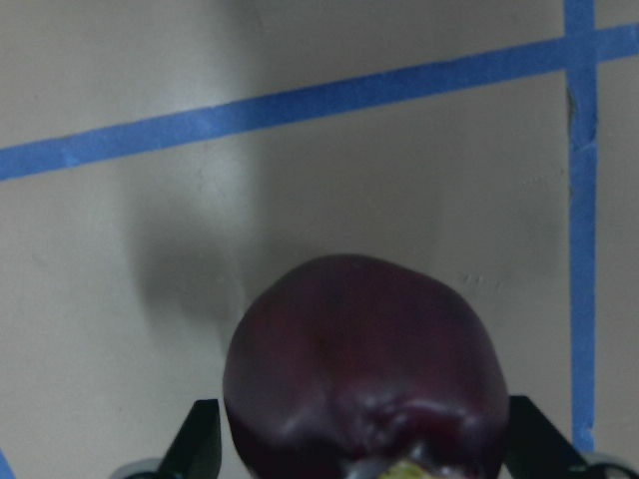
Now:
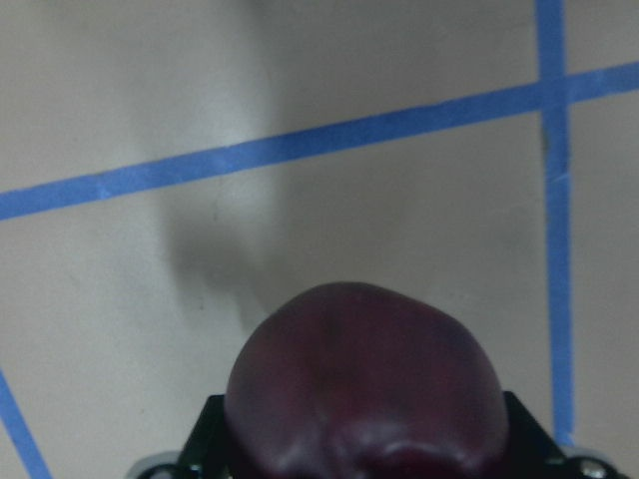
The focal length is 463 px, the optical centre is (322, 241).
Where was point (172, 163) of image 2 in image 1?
[149, 125]
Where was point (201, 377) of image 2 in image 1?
[184, 371]
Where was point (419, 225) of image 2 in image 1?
[430, 199]
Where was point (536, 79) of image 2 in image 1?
[562, 34]
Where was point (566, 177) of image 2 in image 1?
[594, 146]
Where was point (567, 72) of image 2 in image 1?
[596, 26]
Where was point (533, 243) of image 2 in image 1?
[555, 221]
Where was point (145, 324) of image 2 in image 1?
[120, 312]
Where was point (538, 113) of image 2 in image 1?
[564, 72]
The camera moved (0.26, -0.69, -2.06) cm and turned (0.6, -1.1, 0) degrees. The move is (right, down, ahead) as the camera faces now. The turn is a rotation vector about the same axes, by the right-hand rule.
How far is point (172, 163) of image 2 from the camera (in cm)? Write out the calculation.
Match in image 1: (149, 125)
Lens distortion: small
With the camera's turn undone = (149, 125) rotated by (-0.6, 1.1, 0) degrees = (159, 131)
Disparity in y = 131 - 163 = -32 px
Pixels from centre = 131 - 241 = -110 px
Depth = (focal length * move down - pixels from centre * move ahead) / disparity = (463 * (-0.69) - (-110) * (-2.06)) / (-32) = (-319.47 - 226.6) / (-32) = -546.07 / (-32) = 17.1 cm
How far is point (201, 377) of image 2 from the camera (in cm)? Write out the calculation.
Match in image 1: (184, 371)
Lens distortion: small
With the camera's turn undone = (184, 371) rotated by (-0.6, 1.1, 0) degrees = (193, 376)
Disparity in x = 193 - 201 = -8 px, too small to triangulate
Depth ≈ 20.0 cm
